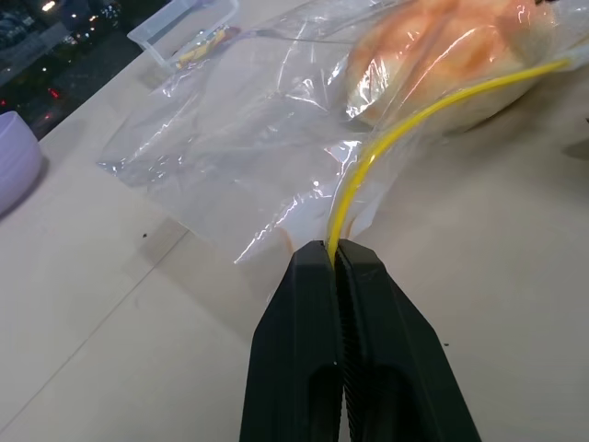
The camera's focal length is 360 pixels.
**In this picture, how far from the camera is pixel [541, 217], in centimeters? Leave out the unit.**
12.2

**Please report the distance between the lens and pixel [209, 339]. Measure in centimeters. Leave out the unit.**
15.0

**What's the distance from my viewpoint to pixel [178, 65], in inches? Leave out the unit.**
14.4

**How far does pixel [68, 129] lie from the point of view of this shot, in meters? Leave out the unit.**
0.445

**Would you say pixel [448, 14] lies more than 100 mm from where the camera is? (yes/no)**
yes

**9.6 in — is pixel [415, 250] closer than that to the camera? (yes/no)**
yes

